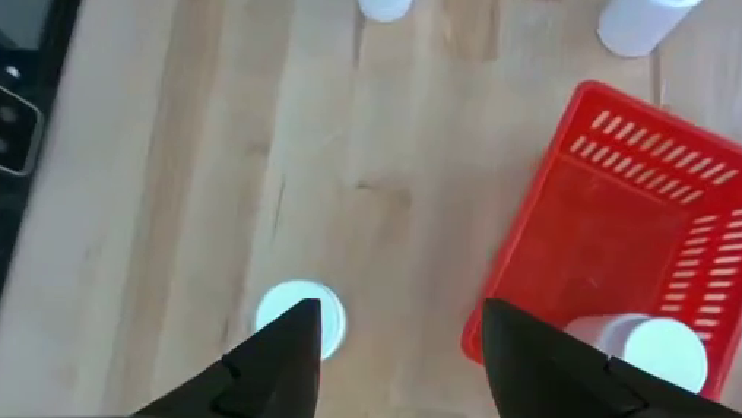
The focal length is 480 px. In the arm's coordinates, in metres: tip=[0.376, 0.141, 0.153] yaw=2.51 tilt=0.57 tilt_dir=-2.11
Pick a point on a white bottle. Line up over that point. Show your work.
White bottle: at (647, 9)
Where the gripper would land: (404, 335)
Offset right in the image ≈ 0.138 m
Offset up in the image ≈ 0.179 m
Image right, in the arm's axes = (cos(yaw), sin(yaw)) = (cos(2.51), sin(2.51)) = (-0.807, 0.590)
Image up, in the arm's axes = (-sin(yaw), cos(yaw)) = (-0.590, -0.807)
Move = offset right × image right + offset up × image up = 0.138 × (-0.807, 0.590) + 0.179 × (-0.590, -0.807) = (-0.217, -0.063) m
New position = tip + move = (0.376, 0.141) + (-0.217, -0.063) = (0.159, 0.078) m
Length of the move = √((-0.217)² + (-0.063)²) = 0.226 m
Lined up before the move (within 0.02 m)? 0.226 ≥ 0.02, so no
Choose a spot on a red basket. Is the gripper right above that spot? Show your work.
Red basket: at (647, 224)
Where the gripper would land: (404, 335)
Offset right in the image ≈ 0.145 m
Offset up in the image ≈ 0.065 m
Image right, in the arm's axes = (cos(yaw), sin(yaw)) = (cos(2.51), sin(2.51)) = (-0.807, 0.590)
Image up, in the arm's axes = (-sin(yaw), cos(yaw)) = (-0.590, -0.807)
Move = offset right × image right + offset up × image up = 0.145 × (-0.807, 0.590) + 0.065 × (-0.590, -0.807) = (-0.155, 0.033) m
New position = tip + move = (0.376, 0.141) + (-0.155, 0.033) = (0.221, 0.174) m
Length of the move = √((-0.155)² + 0.033²) = 0.158 m
Lined up (within 0.02 m)? 0.158 ≥ 0.02, so no
